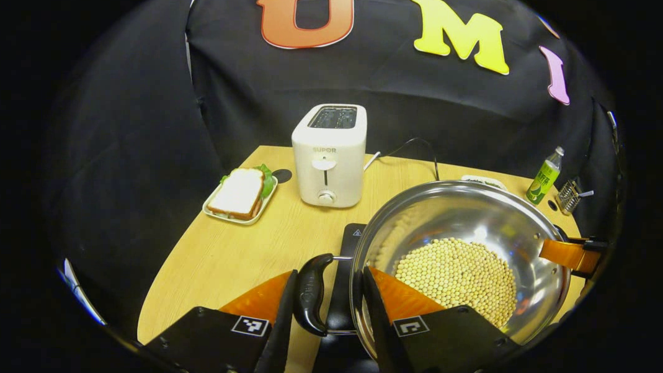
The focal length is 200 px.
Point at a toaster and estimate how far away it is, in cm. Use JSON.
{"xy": [329, 153], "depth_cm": 28.0}
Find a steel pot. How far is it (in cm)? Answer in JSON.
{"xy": [468, 221], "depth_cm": 20.8}
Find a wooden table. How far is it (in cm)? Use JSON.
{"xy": [221, 259], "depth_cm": 26.5}
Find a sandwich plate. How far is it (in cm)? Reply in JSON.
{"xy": [243, 222], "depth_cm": 31.2}
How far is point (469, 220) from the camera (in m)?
0.21
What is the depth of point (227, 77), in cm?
45.4
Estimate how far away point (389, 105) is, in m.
0.52
